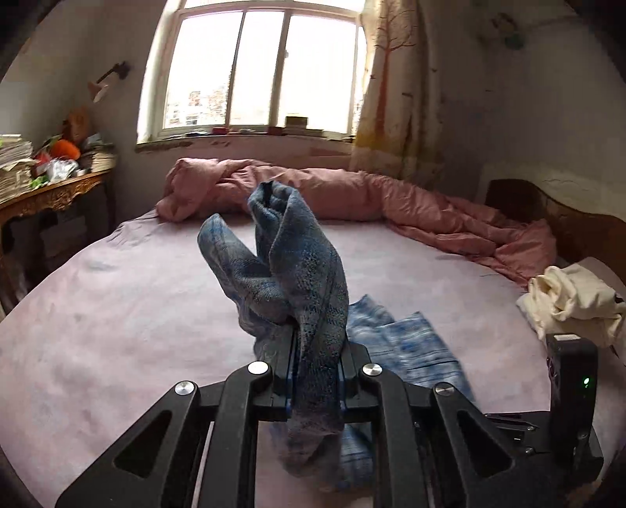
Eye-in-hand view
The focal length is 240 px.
Is the surface at (306, 320) in excess of 0.2 m from the lens?
a: Yes
b: No
Answer: b
Depth to the surface at (313, 317), please.
a: 0.053 m
b: 0.098 m
Answer: b
What's farther from the viewpoint: the surface at (243, 198) or the surface at (442, 112)?
a: the surface at (243, 198)
b: the surface at (442, 112)
Answer: b
what depth is the surface at (272, 148) at
a: 1.145 m
b: 0.536 m
Answer: a
